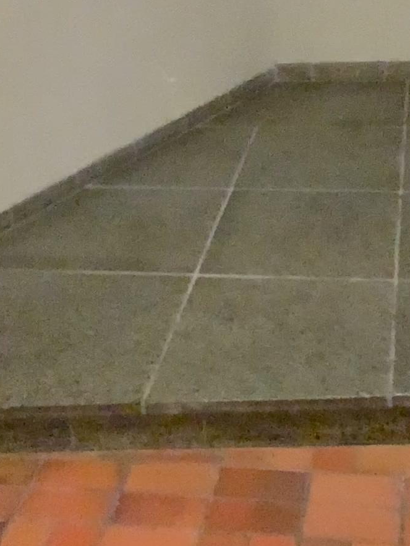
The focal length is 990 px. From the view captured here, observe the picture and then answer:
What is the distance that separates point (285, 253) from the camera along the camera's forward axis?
2772mm

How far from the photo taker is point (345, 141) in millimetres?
3481

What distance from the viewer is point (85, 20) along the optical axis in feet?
10.3

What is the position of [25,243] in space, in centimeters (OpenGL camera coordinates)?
(-52, 9, -295)

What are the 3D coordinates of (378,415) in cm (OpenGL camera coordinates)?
(39, -32, -220)

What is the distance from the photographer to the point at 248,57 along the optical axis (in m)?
4.01

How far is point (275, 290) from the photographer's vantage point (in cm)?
259

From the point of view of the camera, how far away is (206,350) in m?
2.37

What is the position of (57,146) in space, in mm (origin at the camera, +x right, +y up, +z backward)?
(-461, 399, -3176)

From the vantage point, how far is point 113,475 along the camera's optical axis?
2.23 m

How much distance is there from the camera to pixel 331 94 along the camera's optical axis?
12.8ft

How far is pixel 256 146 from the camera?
3.51m
